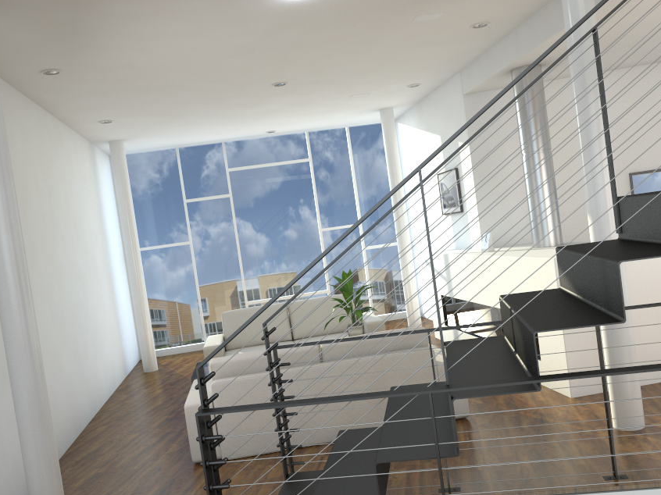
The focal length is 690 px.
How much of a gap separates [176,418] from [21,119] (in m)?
2.32

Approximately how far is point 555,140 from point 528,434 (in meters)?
3.19

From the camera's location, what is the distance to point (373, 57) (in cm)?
512

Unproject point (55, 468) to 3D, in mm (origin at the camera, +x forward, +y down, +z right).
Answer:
(3093, 1002, -1247)

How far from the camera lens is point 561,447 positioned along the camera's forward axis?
3335 millimetres

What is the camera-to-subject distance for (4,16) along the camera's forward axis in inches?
129

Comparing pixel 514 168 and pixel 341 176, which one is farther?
pixel 341 176

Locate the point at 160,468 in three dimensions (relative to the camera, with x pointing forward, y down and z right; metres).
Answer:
(3.84, 1.24, -0.96)

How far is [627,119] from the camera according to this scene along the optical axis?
19.4ft

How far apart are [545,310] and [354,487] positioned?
2.83 ft

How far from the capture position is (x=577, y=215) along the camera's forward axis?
6011 mm

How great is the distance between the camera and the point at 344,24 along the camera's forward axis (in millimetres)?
4201

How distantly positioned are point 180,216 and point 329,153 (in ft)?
6.35

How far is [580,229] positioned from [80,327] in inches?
167

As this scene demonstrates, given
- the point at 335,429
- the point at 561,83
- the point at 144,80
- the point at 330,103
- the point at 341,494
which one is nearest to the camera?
the point at 341,494

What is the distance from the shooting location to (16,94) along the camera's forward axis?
4553mm

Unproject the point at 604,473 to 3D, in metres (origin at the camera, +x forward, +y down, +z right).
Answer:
(2.96, 0.97, 1.17)

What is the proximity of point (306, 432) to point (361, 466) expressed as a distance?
1.43 m

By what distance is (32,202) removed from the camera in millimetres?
4555

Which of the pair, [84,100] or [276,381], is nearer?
[276,381]

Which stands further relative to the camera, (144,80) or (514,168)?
(514,168)

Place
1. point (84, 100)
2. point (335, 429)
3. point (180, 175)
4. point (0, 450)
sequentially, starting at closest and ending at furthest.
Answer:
1. point (0, 450)
2. point (335, 429)
3. point (84, 100)
4. point (180, 175)

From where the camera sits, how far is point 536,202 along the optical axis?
523 centimetres
